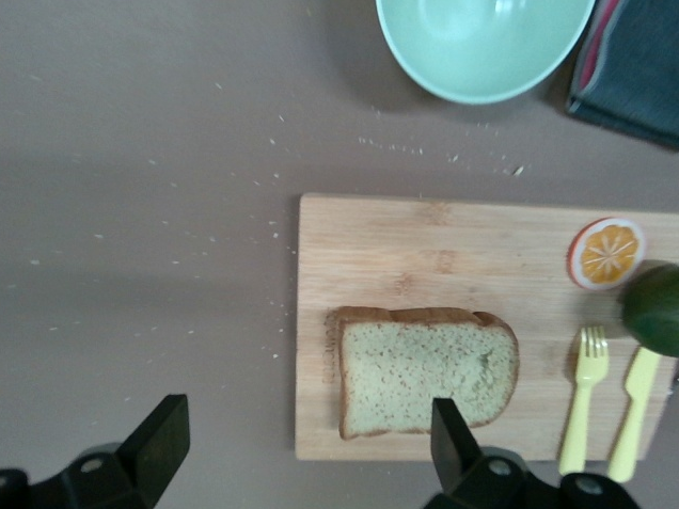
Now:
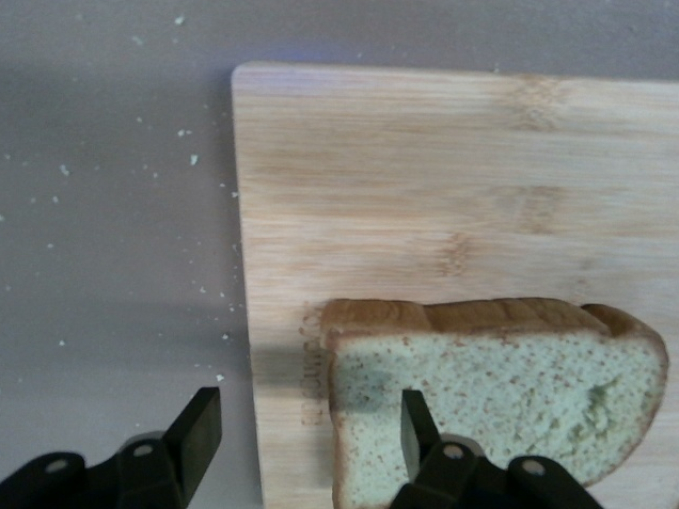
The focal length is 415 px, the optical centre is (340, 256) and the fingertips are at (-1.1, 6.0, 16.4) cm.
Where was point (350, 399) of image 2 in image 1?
[351, 359]
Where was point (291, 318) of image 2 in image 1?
[320, 316]
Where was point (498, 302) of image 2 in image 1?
[427, 309]
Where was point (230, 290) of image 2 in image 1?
[286, 303]
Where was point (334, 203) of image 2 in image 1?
[344, 257]
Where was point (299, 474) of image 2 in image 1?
[319, 418]
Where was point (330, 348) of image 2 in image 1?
[341, 329]
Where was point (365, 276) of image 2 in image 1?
[359, 294]
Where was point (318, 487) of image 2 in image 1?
[330, 428]
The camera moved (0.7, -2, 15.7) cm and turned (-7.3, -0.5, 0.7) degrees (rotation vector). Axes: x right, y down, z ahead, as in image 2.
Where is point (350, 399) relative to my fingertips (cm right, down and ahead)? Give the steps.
Same point in image 1: (351, 359)
Lens distortion: small
Corrected for the turn = (351, 359) rotated by (7.3, 0.5, -0.7) degrees = (355, 304)
Shift in y = 304 − 399 = -95 px
Pixels from centre = 304 − 256 = 48 px
Depth = (focal length × move down − pixels from centre × move ahead) / shift = (415 × (-2) − 48 × 15.7) / (-95) = (-830 − 753.6) / (-95) = -1583.6 / (-95) = 16.7 cm
Right of the camera = (x − centre x) × depth / focal length = (350 − 340) × 16.7 / 415 = 0.4 cm
Down from the camera = (y − centre y) × depth / focal length = (399 − 256) × 16.7 / 415 = 5.8 cm
From the fingertips = (right, down, depth) − fingertips = (0.4, 5.8, 16.7) − (-1.1, 6.0, 16.4) = (1.5, -0.2, 0.3) cm
Between the fingers? yes
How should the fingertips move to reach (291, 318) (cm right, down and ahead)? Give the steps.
Same point in image 1: (320, 316)
Lens distortion: small
Corrected for the turn = (320, 316) rotated by (7.3, 0.5, -0.7) degrees = (324, 263)
Shift in y = 263 − 318 = -55 px
Pixels from centre = 263 − 256 = 7 px
Depth = (focal length × move down − pixels from centre × move ahead) / shift = (415 × (-2) − 7 × 15.7) / (-55) = (-830 − 109.9) / (-55) = -939.9 / (-55) = 17.1 cm
Right of the camera = (x − centre x) × depth / focal length = (291 − 340) × 17.1 / 415 = -2.0 cm
Down from the camera = (y − centre y) × depth / focal length = (318 − 256) × 17.1 / 415 = 2.6 cm
From the fingertips = (right, down, depth) − fingertips = (-2.0, 2.6, 17.1) − (-1.1, 6.0, 16.4) = (-0.9, -3.4, 0.7) cm
Between the fingers? no
